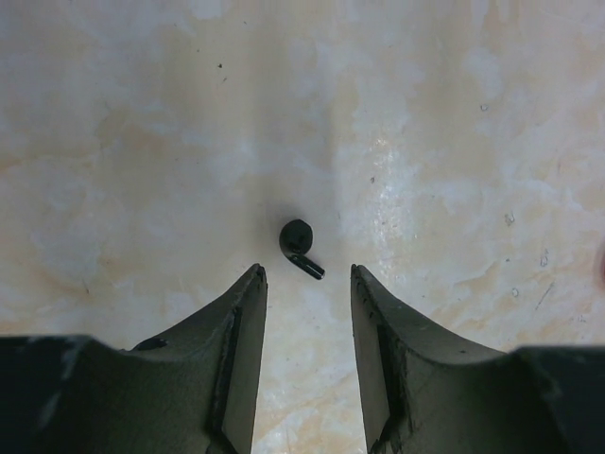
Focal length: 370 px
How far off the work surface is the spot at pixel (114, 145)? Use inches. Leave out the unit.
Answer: 0.0
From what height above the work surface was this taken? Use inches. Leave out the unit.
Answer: 6.4
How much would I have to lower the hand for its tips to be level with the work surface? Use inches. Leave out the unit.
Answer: 1.2
